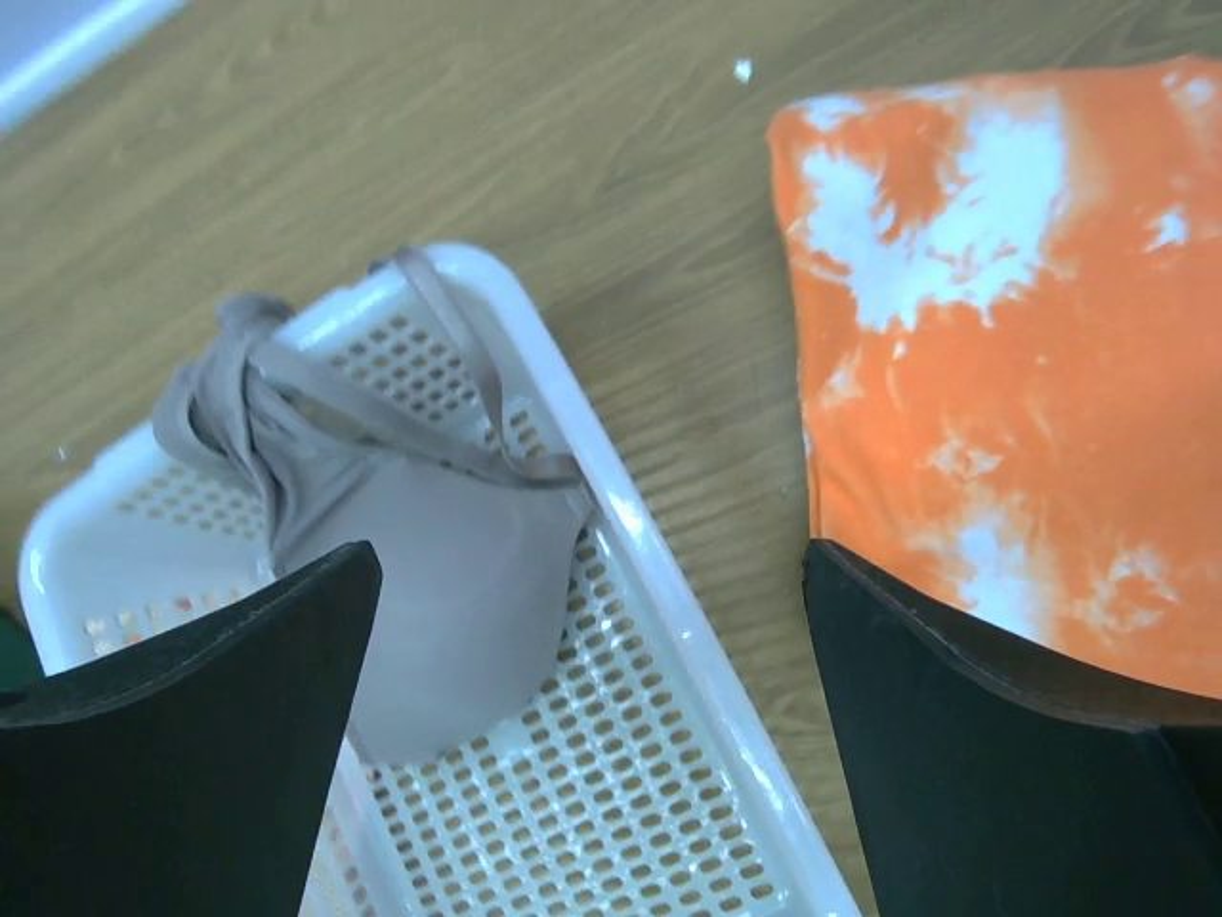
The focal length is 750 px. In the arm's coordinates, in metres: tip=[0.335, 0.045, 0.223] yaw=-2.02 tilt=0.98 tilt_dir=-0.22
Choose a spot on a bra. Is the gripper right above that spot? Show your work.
Bra: pixel (472, 526)
Where the gripper would land: (747, 534)
Offset right in the image: about -0.113 m
Offset up in the image: about 0.006 m
Image right, in the arm's axes = (cos(yaw), sin(yaw)) = (cos(-2.02), sin(-2.02)) = (-0.434, -0.901)
Image up, in the arm's axes = (-sin(yaw), cos(yaw)) = (0.901, -0.434)
Move = offset right * image right + offset up * image up = -0.113 * (-0.434, -0.901) + 0.006 * (0.901, -0.434) = (0.054, 0.099) m
Target = tip + move = (0.335, 0.045) + (0.054, 0.099) = (0.389, 0.144) m
Distance to move = sqrt(0.054^2 + 0.099^2) = 0.113 m
Lined up (within 0.02 m)? 0.113 >= 0.02, so no
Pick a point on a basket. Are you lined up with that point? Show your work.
Basket: pixel (638, 793)
Where the gripper would land: (747, 534)
Offset right in the image: about -0.055 m
Offset up in the image: about -0.123 m
Image right, in the arm's axes = (cos(yaw), sin(yaw)) = (cos(-2.02), sin(-2.02)) = (-0.434, -0.901)
Image up, in the arm's axes = (-sin(yaw), cos(yaw)) = (0.901, -0.434)
Move = offset right * image right + offset up * image up = -0.055 * (-0.434, -0.901) + (-0.123) * (0.901, -0.434) = (-0.087, 0.103) m
Target = tip + move = (0.335, 0.045) + (-0.087, 0.103) = (0.248, 0.148) m
Distance to move = sqrt((-0.087)^2 + 0.103^2) = 0.135 m
Lined up (within 0.02 m)? 0.135 >= 0.02, so no
